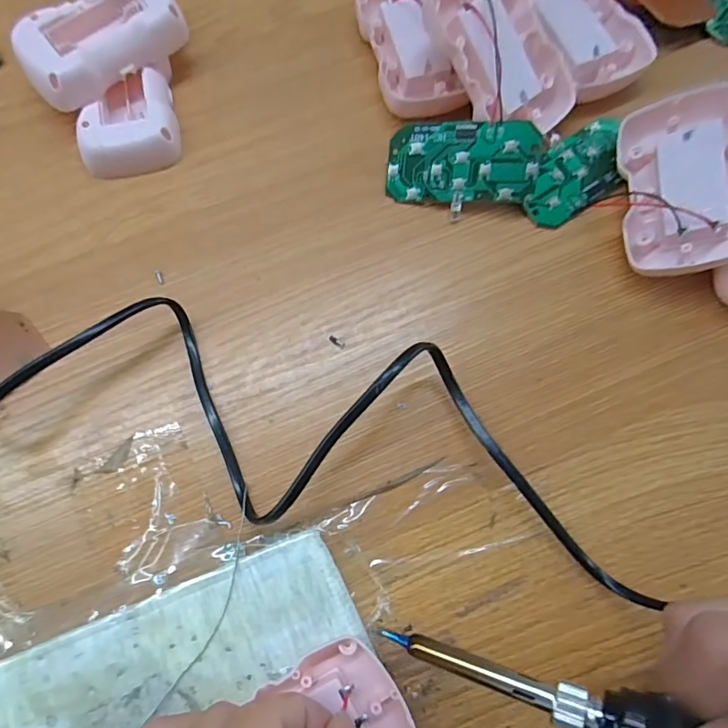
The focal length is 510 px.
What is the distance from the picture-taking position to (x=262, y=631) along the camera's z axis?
20.0 cm

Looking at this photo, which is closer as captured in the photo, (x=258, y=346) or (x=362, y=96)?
(x=258, y=346)

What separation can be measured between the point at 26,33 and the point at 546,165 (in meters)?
0.280

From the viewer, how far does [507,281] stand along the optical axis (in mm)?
277

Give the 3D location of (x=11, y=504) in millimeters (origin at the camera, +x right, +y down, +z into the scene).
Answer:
(-165, 65, 213)

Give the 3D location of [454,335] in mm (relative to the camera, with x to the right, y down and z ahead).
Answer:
(43, -12, 263)

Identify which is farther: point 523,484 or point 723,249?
point 723,249

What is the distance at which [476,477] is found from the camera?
0.789ft

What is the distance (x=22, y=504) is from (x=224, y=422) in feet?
0.333

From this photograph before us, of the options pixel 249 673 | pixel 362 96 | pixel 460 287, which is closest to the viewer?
pixel 249 673

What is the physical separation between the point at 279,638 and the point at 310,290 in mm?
166

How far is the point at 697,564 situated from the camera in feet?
0.776

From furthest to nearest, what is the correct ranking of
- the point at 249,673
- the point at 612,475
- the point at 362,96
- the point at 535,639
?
the point at 362,96 > the point at 612,475 > the point at 535,639 > the point at 249,673

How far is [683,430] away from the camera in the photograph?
258mm

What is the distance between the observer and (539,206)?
0.292 m

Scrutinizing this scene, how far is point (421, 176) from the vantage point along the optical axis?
285mm

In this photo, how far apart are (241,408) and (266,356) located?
0.029 meters

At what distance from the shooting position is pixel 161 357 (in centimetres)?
24.5

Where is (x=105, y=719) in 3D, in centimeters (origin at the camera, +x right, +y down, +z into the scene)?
(-10.7, 14.7, 18.2)

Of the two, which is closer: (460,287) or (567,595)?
(567,595)

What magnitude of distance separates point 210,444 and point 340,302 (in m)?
0.097

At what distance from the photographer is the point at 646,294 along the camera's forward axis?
28.1 centimetres

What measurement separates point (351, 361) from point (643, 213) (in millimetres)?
168
